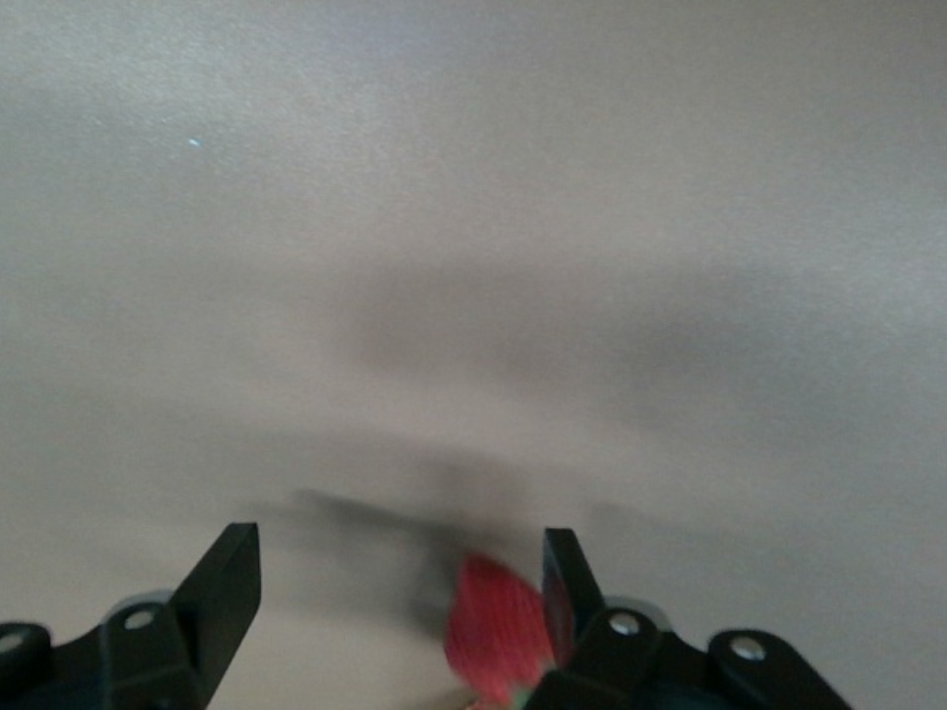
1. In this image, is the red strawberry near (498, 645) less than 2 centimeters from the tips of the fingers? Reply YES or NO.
NO
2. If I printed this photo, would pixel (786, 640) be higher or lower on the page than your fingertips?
lower
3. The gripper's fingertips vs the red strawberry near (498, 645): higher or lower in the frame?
higher
